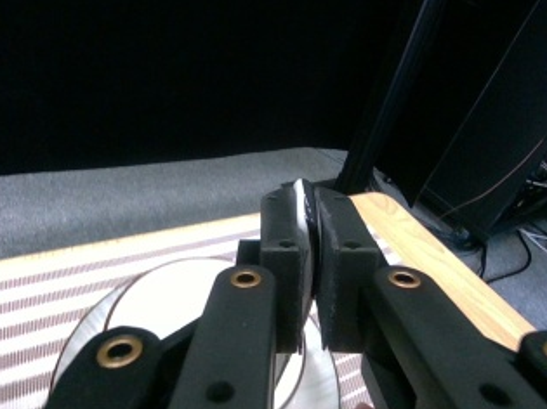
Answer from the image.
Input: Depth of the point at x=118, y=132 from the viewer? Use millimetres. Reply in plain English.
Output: It's about 1135 millimeters away.
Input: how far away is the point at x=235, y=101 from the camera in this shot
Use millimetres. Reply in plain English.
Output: It's roughly 1228 millimeters from the lens.
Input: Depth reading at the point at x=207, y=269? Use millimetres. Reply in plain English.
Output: It's about 259 millimeters away.
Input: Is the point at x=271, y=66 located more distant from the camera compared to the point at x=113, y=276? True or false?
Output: true
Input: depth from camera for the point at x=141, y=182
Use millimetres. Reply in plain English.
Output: It's roughly 1385 millimeters from the lens.
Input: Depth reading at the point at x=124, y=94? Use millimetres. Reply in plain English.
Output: Its depth is about 1059 millimeters.
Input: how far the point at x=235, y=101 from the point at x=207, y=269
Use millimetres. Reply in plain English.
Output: ~1045 millimeters
